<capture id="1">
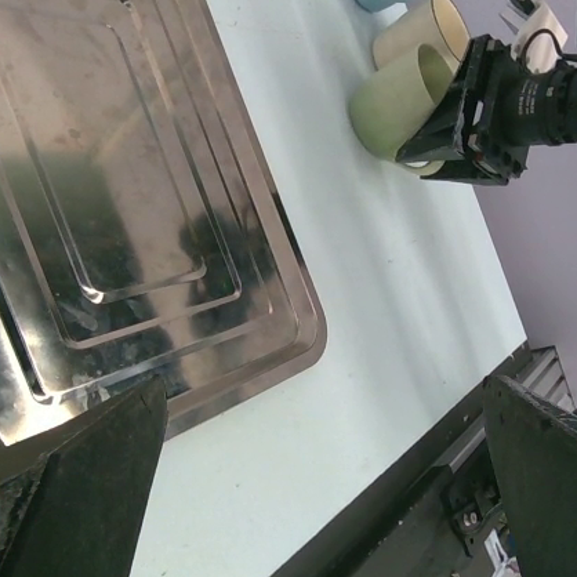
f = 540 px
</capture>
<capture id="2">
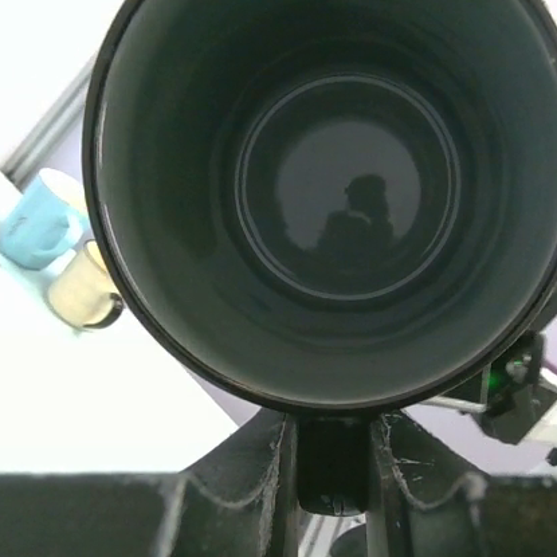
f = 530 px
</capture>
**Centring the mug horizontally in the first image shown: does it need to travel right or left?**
left

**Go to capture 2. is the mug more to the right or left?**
left

